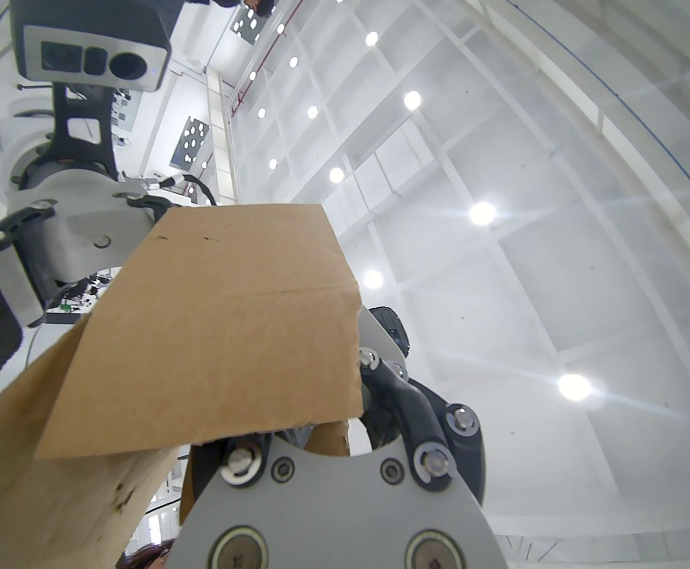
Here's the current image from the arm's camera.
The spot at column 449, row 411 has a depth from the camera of 8 cm.
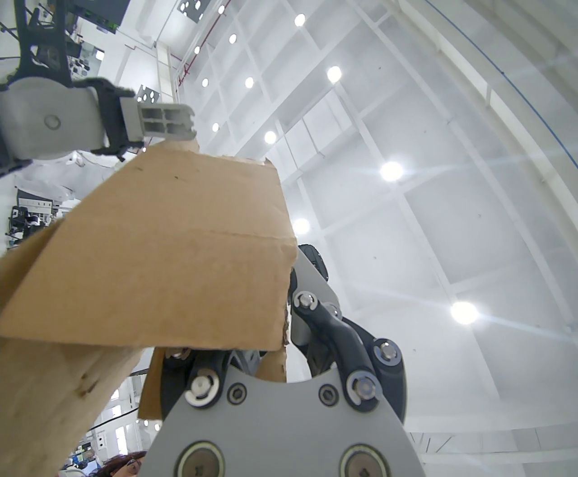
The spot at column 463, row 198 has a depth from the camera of 325 cm.
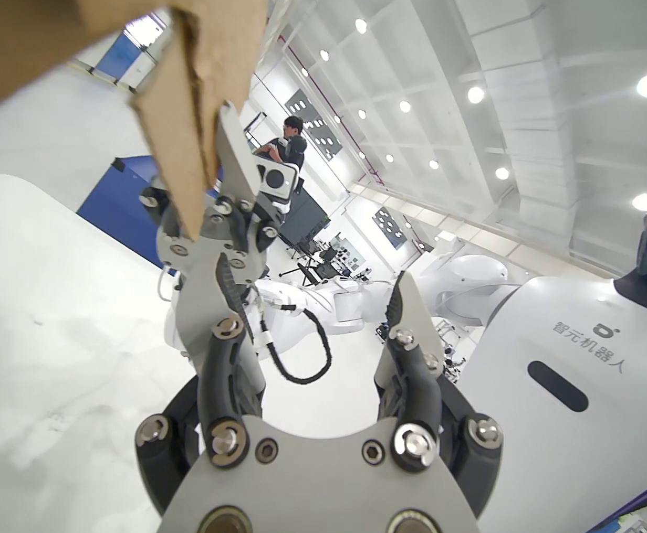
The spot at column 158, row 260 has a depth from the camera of 63 cm.
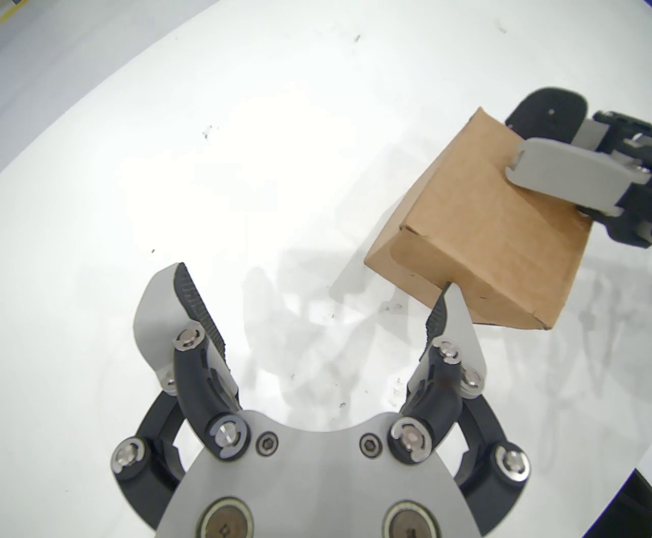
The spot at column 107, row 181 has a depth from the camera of 21 cm.
